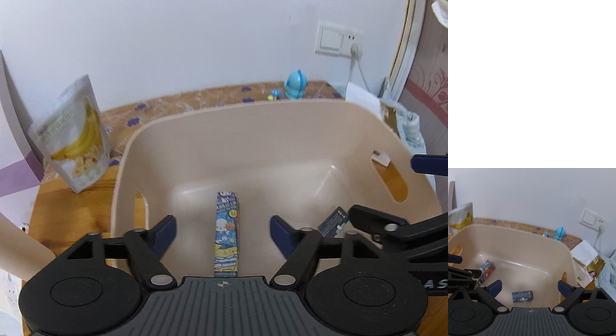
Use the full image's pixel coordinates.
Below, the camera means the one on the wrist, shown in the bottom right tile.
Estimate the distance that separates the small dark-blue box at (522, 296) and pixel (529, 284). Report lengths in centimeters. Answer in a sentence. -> The actual distance between the small dark-blue box at (522, 296) and pixel (529, 284) is close to 5.7cm.
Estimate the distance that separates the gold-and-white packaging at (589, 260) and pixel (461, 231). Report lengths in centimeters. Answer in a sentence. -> The actual distance between the gold-and-white packaging at (589, 260) and pixel (461, 231) is close to 39.7cm.
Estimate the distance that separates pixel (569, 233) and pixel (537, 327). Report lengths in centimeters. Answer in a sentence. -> The actual distance between pixel (569, 233) and pixel (537, 327) is close to 53.7cm.
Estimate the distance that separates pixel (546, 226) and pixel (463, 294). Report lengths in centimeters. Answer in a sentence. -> The actual distance between pixel (546, 226) and pixel (463, 294) is close to 50.0cm.
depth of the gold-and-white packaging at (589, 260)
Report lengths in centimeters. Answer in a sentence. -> The estimated depth of the gold-and-white packaging at (589, 260) from the camera is 27.4cm.
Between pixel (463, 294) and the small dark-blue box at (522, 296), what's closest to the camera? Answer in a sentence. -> In the comparison between pixel (463, 294) and the small dark-blue box at (522, 296), the closer to the camera is pixel (463, 294).
